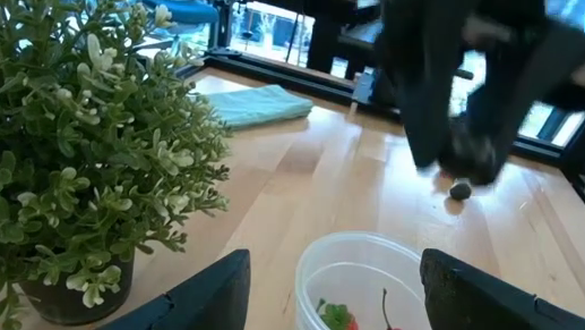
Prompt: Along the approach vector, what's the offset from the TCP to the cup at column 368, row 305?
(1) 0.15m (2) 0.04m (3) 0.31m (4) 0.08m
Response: 1

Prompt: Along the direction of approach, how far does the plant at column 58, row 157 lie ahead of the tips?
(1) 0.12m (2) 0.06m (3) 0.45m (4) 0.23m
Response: 2

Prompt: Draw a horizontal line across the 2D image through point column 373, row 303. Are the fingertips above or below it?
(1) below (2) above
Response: 2

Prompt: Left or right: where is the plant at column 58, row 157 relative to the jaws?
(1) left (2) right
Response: 1

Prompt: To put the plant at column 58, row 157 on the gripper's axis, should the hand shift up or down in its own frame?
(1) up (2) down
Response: 1

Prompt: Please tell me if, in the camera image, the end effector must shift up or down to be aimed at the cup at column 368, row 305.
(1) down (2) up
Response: 1

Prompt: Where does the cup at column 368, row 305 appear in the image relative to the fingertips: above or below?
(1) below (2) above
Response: 1

